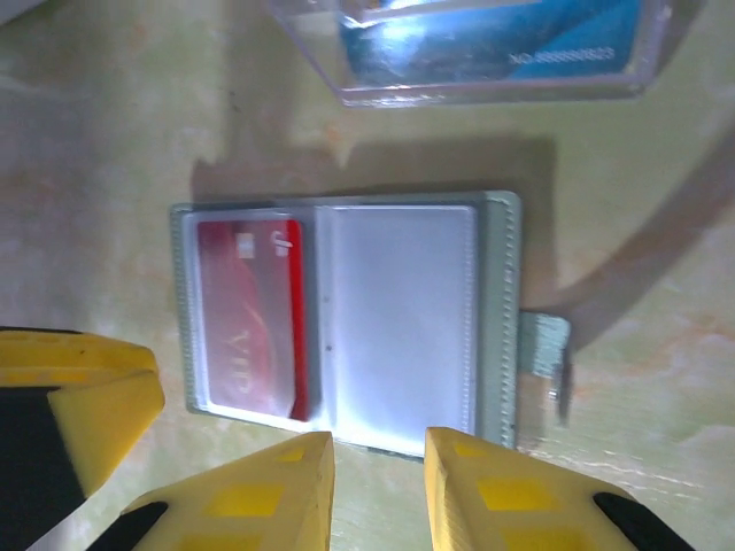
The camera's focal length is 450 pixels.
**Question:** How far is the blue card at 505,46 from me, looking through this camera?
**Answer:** 13.0 cm

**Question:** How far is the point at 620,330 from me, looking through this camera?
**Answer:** 14.2 cm

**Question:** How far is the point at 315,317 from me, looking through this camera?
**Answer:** 18.1 cm

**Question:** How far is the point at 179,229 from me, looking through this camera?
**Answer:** 22.0 cm

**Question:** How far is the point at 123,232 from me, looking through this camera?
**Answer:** 24.0 cm

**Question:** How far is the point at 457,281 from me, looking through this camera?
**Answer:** 15.5 cm

